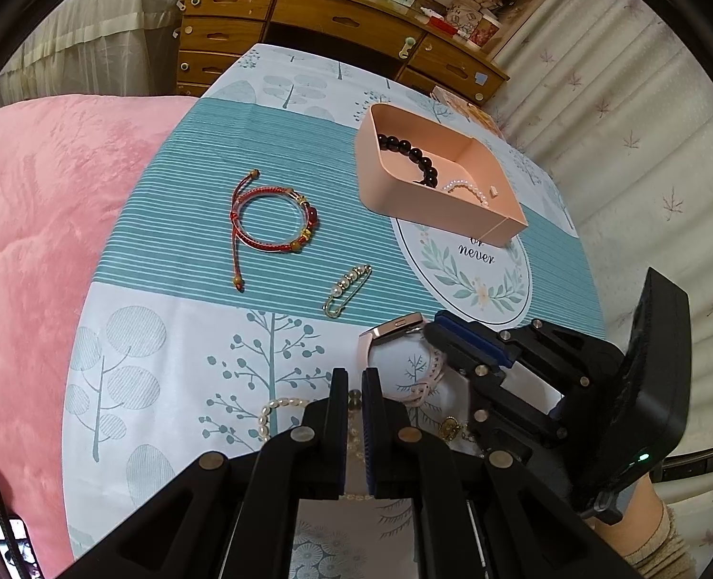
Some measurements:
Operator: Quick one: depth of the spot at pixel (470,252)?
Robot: 284 mm
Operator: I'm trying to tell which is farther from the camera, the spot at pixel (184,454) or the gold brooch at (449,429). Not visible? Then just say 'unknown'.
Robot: The gold brooch at (449,429)
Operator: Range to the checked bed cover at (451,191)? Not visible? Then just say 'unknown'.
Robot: unknown
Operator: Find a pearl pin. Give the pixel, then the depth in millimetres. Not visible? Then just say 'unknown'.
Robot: (349,291), 211 mm
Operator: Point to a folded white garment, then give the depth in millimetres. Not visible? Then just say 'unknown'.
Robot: unknown
